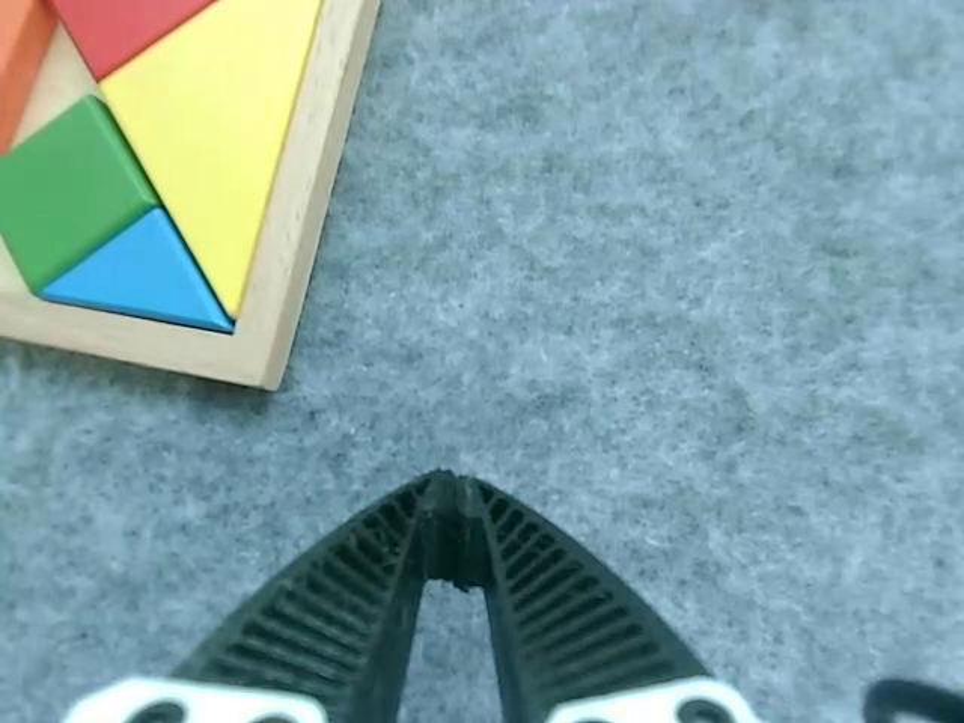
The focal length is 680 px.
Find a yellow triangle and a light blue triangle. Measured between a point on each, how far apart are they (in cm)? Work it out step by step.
Yellow triangle: pixel (202, 104), depth ≈ 15.3 cm
Light blue triangle: pixel (145, 274), depth ≈ 14.8 cm
Gap across the image ≈ 4.0 cm
Depth gap = 15.3 - 14.8 = 0.5 cm
Total distance = √(gap across the image² + depth gap²) = √(4.0² + 0.5²) = 4.0 cm
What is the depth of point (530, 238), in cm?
14.7
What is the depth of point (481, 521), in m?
0.111
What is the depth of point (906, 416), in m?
0.132
